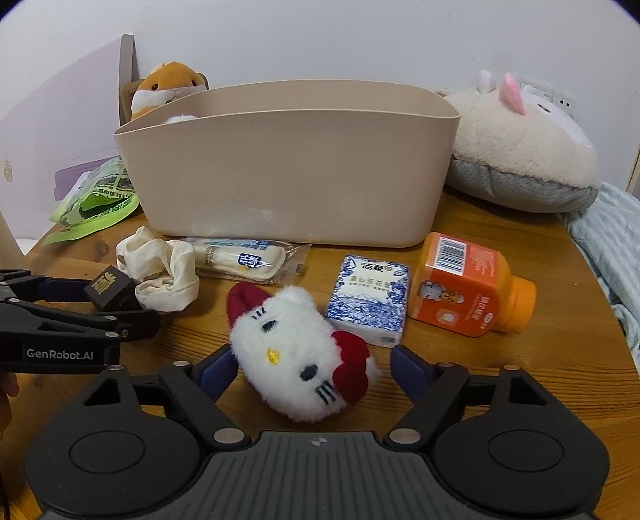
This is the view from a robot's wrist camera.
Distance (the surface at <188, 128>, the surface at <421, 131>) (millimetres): 152
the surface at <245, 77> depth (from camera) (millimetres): 462
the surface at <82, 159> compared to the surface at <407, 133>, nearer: surface at <407, 133>
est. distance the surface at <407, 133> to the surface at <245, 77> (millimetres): 468
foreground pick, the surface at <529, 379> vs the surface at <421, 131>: surface at <529, 379>
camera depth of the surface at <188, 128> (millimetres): 168
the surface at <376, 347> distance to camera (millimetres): 176
